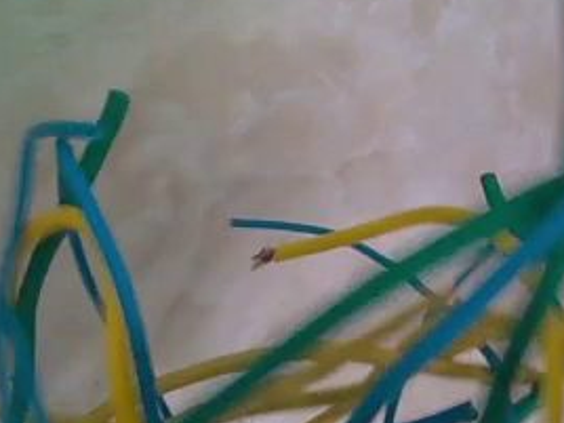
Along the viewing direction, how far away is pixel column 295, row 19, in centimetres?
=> 22.8 centimetres
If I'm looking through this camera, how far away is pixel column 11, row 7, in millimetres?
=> 198 millimetres
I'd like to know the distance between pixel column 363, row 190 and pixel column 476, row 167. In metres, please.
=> 0.039 metres
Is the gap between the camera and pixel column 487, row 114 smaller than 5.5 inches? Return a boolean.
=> False
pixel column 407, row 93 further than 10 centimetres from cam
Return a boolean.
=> True
